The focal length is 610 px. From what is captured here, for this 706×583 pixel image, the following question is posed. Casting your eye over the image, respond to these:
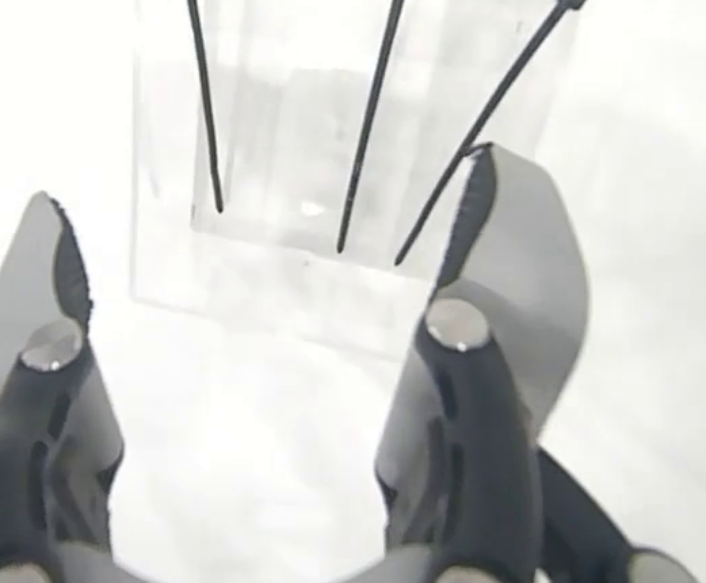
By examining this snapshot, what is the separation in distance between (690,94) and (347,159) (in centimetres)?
9.2

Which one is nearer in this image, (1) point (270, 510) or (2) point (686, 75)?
(2) point (686, 75)

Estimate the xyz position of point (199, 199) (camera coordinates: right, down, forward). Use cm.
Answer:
(-5.2, -3.2, 19.6)

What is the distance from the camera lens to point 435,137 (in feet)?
0.566

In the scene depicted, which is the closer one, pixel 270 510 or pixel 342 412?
pixel 342 412

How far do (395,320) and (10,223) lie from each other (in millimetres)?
146

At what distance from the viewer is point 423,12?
15.5cm

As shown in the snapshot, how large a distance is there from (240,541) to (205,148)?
17.9cm

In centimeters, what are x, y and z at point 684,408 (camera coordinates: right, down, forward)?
(10.1, 3.3, 20.5)

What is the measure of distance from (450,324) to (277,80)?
11.1 cm

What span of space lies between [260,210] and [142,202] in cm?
4.3

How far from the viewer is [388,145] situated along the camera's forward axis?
6.92 inches

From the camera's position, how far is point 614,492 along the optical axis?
0.745ft

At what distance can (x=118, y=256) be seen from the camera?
21.4cm

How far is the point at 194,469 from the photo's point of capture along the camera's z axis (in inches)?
10.38

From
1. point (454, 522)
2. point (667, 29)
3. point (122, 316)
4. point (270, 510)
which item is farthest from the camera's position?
point (270, 510)

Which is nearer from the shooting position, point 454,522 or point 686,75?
point 454,522

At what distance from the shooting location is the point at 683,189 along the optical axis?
0.558 ft

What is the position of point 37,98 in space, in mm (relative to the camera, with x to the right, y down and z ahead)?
(-106, -65, 184)

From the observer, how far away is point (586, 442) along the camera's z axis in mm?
219

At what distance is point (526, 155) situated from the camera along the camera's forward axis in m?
0.172

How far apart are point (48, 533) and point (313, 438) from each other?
0.177m

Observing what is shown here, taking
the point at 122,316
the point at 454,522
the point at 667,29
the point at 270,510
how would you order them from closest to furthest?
the point at 454,522 < the point at 667,29 < the point at 122,316 < the point at 270,510
